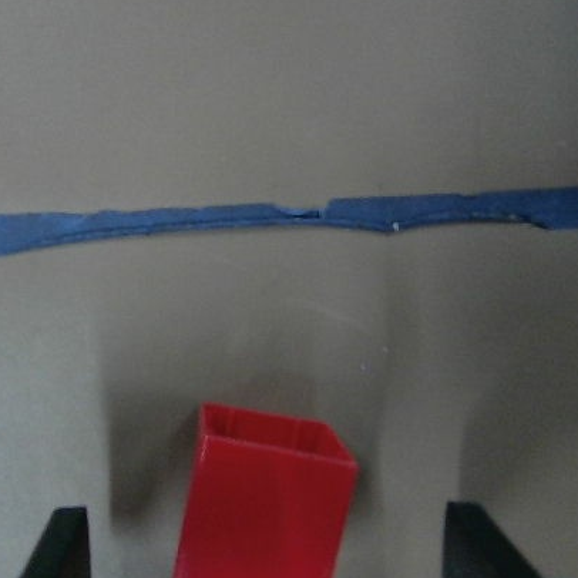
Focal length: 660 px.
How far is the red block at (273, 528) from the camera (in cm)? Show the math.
Actual size: about 3.1 cm
Edges: (185, 514), (339, 540)
Size in the image = sqrt((339 - 185)^2 + (540 - 514)^2) = 156 px
Depth = focal length * actual size / size in the image = 660 * 3.1 / 156 = 13.1 cm
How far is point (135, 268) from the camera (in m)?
0.158
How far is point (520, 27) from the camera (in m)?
0.157
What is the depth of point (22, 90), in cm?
15.6
